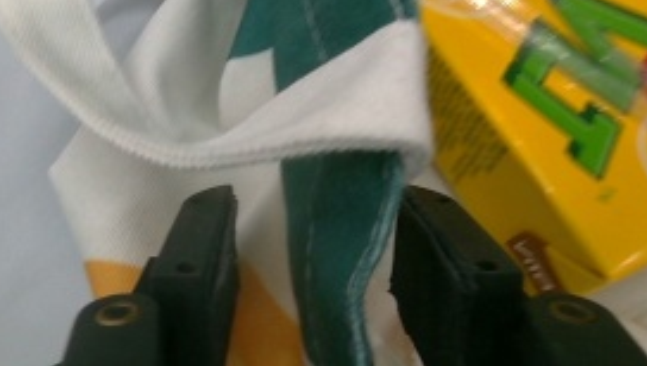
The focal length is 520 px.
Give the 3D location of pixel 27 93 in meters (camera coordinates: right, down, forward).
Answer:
(-0.104, -0.031, 0.170)

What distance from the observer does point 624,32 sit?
14.5cm

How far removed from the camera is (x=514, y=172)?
0.133 meters

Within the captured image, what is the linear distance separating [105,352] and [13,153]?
5.31 inches

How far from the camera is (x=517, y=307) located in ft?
0.244

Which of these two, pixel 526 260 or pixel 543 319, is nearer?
pixel 543 319

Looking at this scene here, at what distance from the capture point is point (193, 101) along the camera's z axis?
138mm

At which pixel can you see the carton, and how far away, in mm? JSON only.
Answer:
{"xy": [598, 110], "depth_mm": 135}

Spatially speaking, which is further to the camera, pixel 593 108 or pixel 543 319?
pixel 593 108

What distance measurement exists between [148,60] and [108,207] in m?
0.040

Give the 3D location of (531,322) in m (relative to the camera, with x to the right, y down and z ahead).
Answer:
(0.026, 0.018, 0.069)

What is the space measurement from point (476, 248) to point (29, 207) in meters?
0.140

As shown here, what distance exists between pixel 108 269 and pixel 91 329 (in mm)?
42

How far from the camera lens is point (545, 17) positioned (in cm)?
14.4

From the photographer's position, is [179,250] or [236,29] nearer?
[179,250]

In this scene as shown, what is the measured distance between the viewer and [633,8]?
14.8cm

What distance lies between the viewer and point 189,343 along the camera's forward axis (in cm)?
7.0

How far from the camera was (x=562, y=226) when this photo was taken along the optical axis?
126 mm
